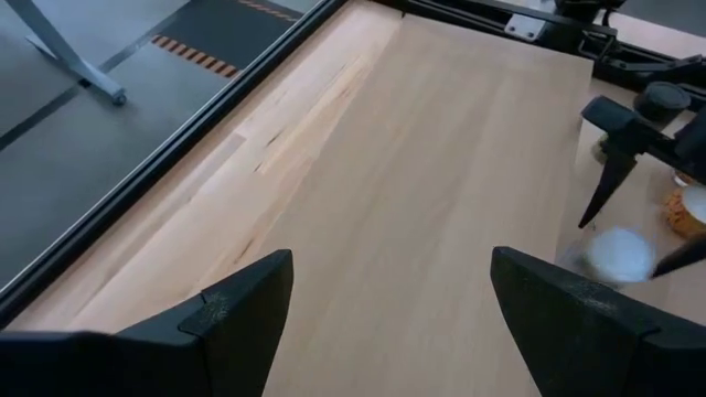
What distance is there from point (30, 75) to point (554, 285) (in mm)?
2494

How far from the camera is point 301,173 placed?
1.543 ft

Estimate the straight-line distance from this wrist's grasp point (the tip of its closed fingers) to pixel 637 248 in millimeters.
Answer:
296

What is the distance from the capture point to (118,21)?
200.9cm

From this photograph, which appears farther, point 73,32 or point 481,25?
point 73,32

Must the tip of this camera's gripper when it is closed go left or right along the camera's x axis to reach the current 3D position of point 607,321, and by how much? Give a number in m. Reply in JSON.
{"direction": "right", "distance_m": 0.034}

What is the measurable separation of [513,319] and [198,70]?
200.2 centimetres

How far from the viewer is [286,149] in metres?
0.490

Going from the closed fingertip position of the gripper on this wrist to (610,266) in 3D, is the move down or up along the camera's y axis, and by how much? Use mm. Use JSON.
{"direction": "down", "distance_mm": 36}

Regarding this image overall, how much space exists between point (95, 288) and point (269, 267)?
0.423 m

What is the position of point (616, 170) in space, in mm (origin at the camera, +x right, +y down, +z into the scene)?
(213, -26, 289)

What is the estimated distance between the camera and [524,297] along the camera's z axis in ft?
0.285

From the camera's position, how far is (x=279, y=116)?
52.0 centimetres

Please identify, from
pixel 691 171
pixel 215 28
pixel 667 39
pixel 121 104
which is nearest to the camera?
pixel 691 171

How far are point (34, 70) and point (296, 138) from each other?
6.964 ft

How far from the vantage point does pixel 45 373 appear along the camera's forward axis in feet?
0.117

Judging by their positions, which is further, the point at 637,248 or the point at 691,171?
the point at 637,248

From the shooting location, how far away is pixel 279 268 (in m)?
0.093

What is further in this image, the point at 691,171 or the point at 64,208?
the point at 64,208

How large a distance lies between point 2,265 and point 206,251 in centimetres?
143.7

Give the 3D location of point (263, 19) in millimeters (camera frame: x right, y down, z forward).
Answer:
(-515, -1016, 1974)

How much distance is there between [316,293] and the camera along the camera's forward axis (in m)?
0.251

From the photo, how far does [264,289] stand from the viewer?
0.083 m

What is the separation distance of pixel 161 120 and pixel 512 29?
1.546 metres

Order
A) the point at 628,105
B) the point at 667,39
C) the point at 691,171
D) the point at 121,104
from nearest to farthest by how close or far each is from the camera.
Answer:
the point at 691,171
the point at 628,105
the point at 667,39
the point at 121,104

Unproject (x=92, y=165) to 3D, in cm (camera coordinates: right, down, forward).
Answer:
(-112.4, -15.3, 150.7)

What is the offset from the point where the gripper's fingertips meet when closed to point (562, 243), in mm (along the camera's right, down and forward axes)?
(231, 29, 305)
